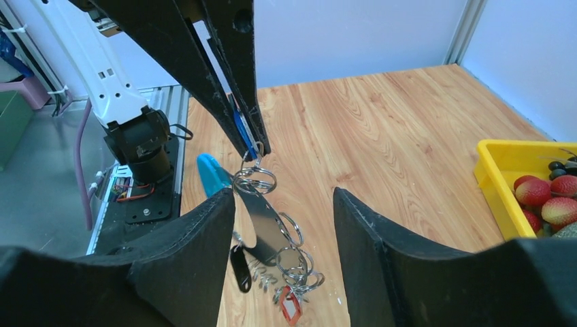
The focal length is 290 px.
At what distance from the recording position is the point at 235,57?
114 millimetres

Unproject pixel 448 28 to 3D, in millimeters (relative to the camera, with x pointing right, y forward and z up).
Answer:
(428, 761, 349)

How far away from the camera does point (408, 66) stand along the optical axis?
81.4 centimetres

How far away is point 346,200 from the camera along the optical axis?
0.124 meters

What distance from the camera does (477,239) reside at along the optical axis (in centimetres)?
42.6

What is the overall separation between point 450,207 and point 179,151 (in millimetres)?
494

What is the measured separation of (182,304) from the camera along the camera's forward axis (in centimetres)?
7.7

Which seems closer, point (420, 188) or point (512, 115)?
point (420, 188)

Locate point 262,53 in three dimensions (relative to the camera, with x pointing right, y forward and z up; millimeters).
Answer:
(-55, 710, 263)

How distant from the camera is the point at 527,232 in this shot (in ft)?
1.188

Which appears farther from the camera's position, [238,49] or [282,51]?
[282,51]

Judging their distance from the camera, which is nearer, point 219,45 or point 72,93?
point 219,45

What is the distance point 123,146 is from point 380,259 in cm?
42.6

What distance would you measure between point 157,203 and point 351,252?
0.439m

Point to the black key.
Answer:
[239,263]

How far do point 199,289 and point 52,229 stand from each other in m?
0.504

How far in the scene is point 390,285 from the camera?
7.0 cm

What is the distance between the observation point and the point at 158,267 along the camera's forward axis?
62 millimetres
